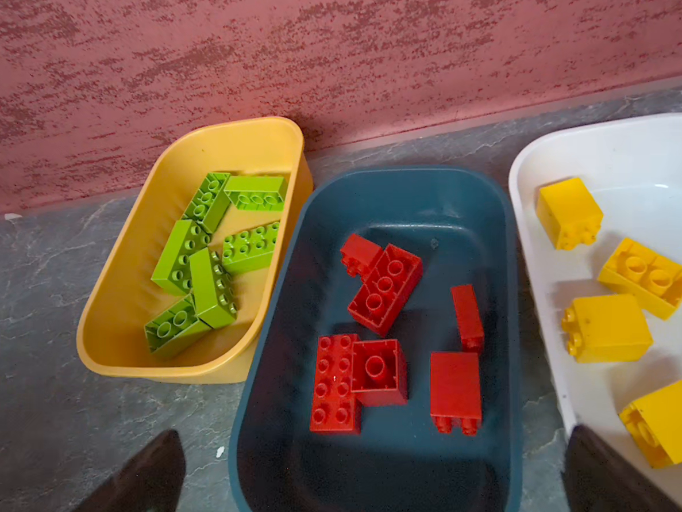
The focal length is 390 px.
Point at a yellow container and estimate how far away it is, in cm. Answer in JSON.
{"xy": [250, 147], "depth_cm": 42.2}
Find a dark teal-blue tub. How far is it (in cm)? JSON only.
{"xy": [395, 502], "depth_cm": 24.9}
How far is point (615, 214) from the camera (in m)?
0.320
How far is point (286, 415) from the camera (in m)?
0.279
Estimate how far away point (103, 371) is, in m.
0.279
